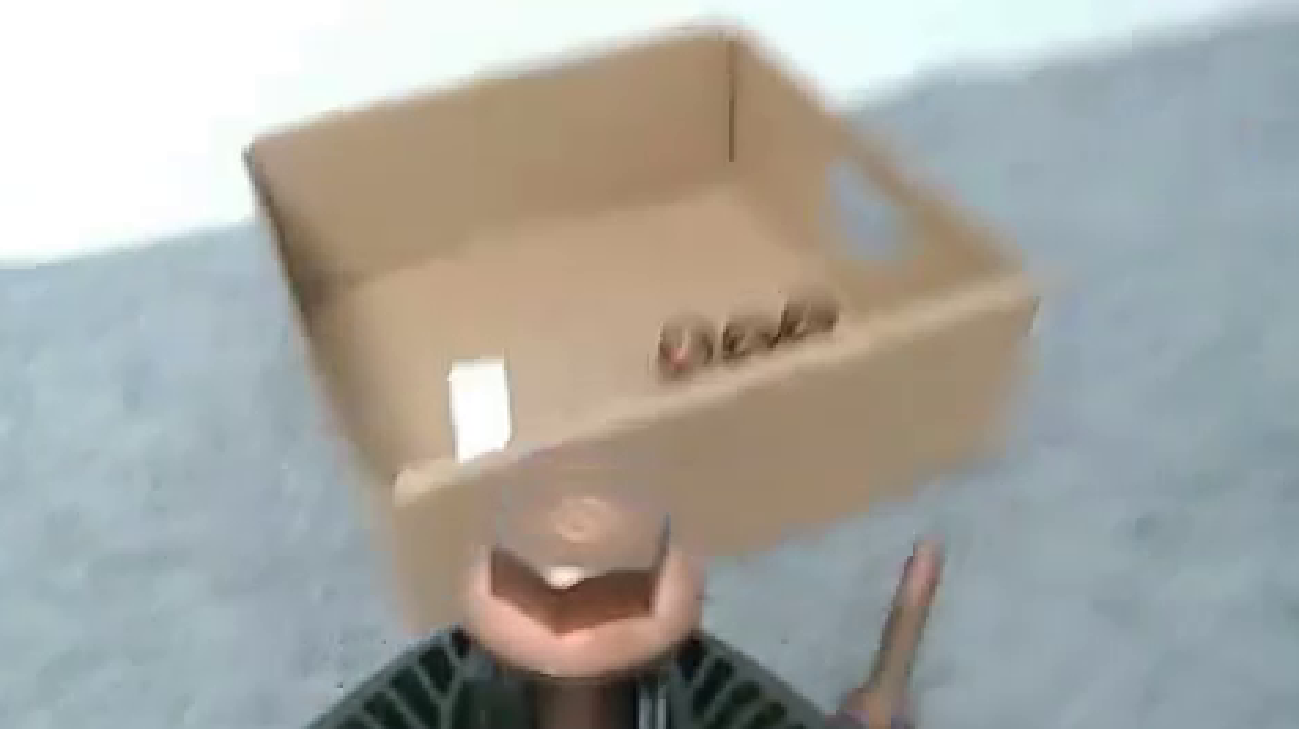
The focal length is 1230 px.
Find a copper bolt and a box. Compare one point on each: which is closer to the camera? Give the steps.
Copper bolt: at (878, 711), depth: about 30.9 cm
Box: at (513, 226), depth: about 48.4 cm
Compare the depths: 30.9 < 48.4
Answer: copper bolt
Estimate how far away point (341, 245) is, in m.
0.453
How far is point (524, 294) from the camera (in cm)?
46.0
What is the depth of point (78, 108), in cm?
46.0
